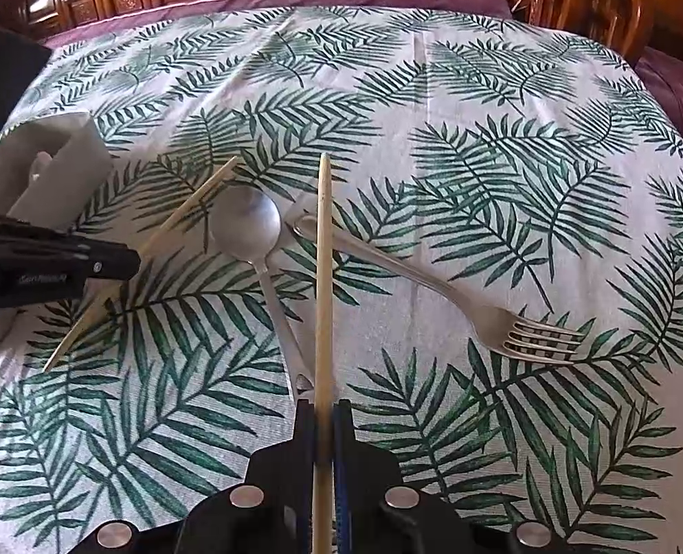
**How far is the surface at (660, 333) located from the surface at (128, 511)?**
0.304 m

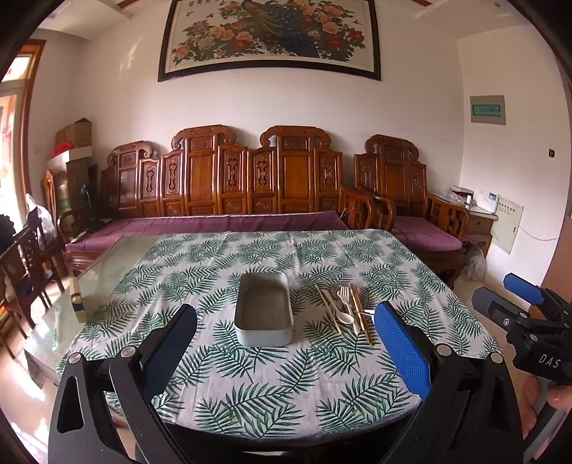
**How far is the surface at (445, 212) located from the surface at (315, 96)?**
1.314 m

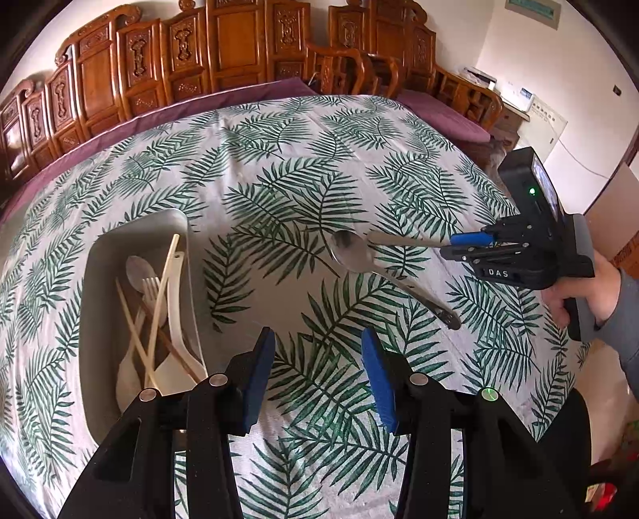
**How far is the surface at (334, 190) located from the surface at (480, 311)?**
0.236 m

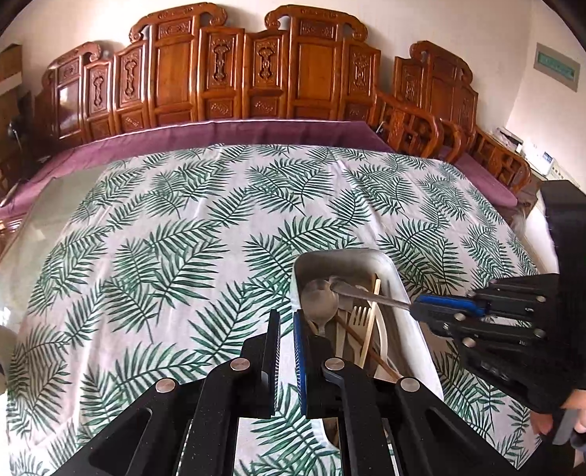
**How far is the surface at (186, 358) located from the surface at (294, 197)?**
0.312 m

